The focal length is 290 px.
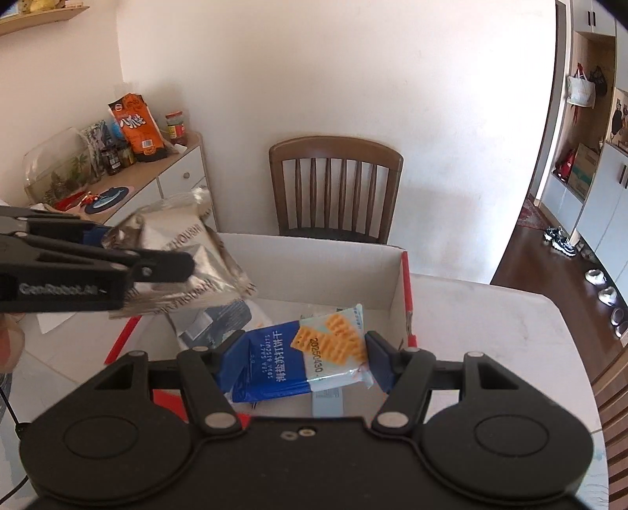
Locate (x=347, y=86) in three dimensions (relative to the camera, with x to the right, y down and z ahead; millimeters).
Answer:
(129, -584, 804)

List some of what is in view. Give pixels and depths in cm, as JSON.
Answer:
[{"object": "sideboard", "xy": [157, 177], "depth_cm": 77.4}, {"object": "blue cracker packet", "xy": [298, 359], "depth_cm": 13.3}, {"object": "brown wooden chair", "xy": [338, 188], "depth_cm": 103.6}, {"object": "white marble table", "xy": [471, 314], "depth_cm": 38.4}]

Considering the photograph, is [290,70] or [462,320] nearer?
[462,320]

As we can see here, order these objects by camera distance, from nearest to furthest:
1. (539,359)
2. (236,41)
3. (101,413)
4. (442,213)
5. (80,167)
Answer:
(101,413) → (539,359) → (80,167) → (236,41) → (442,213)

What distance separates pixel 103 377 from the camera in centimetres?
6.7

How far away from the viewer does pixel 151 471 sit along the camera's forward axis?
0.123 ft

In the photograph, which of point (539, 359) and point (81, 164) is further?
point (81, 164)

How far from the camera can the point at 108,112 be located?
81.6 cm

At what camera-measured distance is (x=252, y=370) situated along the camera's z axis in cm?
13.0

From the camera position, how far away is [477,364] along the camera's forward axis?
7.8cm

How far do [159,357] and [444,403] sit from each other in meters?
0.338

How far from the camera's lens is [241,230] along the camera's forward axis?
4.132 ft

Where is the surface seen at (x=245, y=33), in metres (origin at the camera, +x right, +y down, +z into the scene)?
(-0.203, -0.767, 0.711)

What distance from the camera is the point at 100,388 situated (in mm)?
62

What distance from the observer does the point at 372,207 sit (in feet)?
3.373

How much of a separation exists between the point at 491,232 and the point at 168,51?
1460 mm

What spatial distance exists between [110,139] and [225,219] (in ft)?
2.019

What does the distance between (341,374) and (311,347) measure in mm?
21
